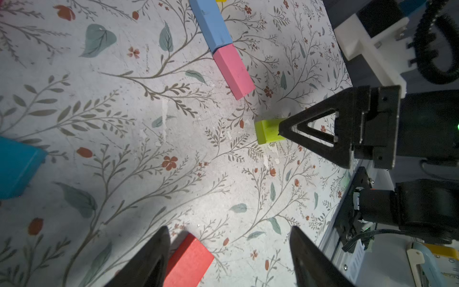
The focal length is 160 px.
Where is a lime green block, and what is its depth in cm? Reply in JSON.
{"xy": [266, 127], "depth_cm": 21.7}
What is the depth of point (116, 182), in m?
0.129
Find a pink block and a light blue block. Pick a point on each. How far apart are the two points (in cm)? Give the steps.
Pink block: at (227, 58), depth ≈ 19.6 cm
Light blue block: at (219, 32), depth ≈ 19.4 cm
Gap across the image ≈ 3.0 cm
Depth gap = 19.6 - 19.4 = 0.2 cm
Total distance = √(gap across the image² + depth gap²) = √(3.0² + 0.2²) = 3.0 cm
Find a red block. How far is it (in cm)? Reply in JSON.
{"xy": [188, 264], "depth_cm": 13.6}
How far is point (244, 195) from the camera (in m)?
0.198
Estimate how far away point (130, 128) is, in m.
0.140
